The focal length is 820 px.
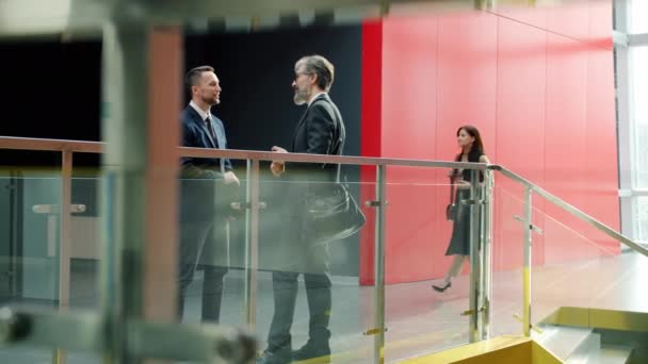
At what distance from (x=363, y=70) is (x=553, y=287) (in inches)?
113

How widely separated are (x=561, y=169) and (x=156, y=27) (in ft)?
33.2

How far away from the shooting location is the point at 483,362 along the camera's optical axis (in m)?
4.38

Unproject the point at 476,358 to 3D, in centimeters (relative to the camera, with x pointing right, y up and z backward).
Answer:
(81, -94, -434)

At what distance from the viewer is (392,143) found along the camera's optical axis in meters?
7.24

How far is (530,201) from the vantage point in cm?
478

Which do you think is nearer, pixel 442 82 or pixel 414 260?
pixel 414 260

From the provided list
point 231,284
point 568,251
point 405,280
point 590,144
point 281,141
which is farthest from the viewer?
point 590,144

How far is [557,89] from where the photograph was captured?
1007 cm

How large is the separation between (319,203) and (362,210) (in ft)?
1.22

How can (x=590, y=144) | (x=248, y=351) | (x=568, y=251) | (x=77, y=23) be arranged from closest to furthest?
(x=248, y=351)
(x=77, y=23)
(x=568, y=251)
(x=590, y=144)

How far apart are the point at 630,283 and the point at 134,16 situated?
5.16m

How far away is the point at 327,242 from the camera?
11.5 ft

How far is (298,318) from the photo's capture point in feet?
11.3

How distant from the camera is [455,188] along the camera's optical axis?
4469 mm

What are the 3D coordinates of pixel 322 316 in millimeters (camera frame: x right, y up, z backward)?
(-7, -587, -3553)

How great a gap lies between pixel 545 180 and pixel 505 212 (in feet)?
17.0

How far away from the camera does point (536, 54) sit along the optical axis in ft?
31.6

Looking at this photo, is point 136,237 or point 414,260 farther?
point 414,260

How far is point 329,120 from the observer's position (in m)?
3.76

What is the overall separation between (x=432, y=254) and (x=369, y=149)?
9.45 ft

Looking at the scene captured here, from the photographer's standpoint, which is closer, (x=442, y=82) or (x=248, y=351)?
(x=248, y=351)

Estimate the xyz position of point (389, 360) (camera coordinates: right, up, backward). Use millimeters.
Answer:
(321, -873, -3994)
